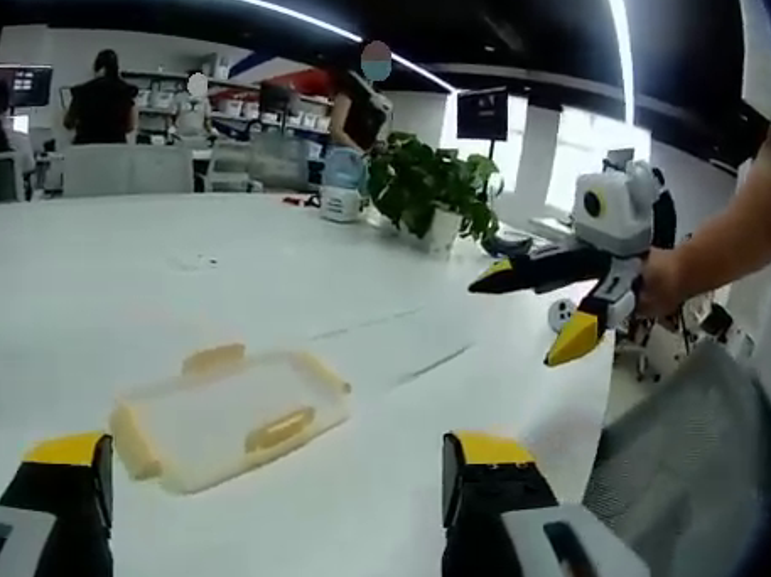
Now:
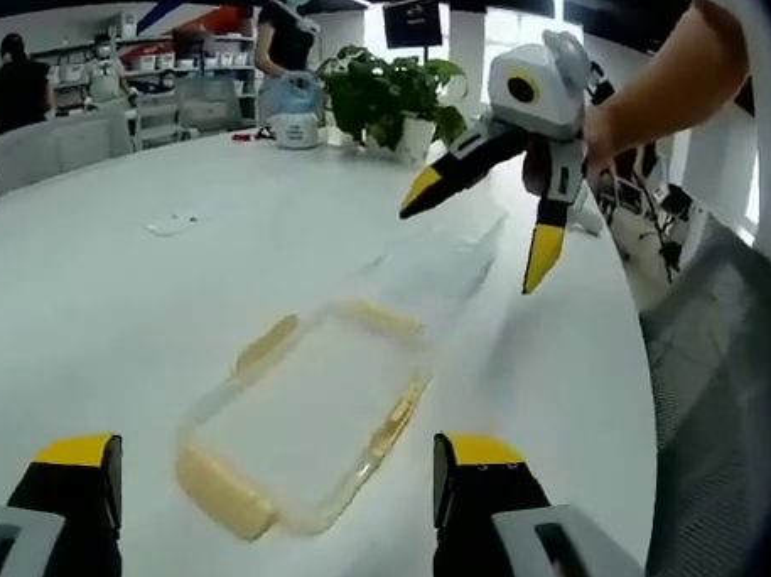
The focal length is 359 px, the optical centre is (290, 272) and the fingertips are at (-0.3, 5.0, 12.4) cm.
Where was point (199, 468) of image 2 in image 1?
[125, 420]
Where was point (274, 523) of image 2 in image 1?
[158, 475]
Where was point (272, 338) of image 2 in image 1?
[216, 355]
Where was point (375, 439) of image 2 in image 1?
[249, 443]
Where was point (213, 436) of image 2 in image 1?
[144, 409]
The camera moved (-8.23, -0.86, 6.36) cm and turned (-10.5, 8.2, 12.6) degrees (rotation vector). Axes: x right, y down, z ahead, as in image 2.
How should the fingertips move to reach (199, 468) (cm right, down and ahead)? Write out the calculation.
In image 1: (125, 420)
Lens distortion: too large to triangulate
Depth by eye: about 16.4 cm
Right of the camera: about -4.8 cm
Down from the camera: about 10.3 cm
Offset = (right, down, depth) - fingertips = (-4.8, 10.3, 16.4) - (-0.3, 5.0, 12.4) = (-4.5, 5.3, 4.0) cm
Would the fingertips close on that exact spot? no
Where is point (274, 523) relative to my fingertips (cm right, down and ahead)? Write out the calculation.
In image 1: (158, 475)
Lens distortion: too large to triangulate
Depth by eye: about 14.9 cm
Right of the camera: about -0.8 cm
Down from the camera: about 12.8 cm
Offset = (right, down, depth) - fingertips = (-0.8, 12.8, 14.9) - (-0.3, 5.0, 12.4) = (-0.5, 7.8, 2.5) cm
Would the fingertips close on that exact spot? no
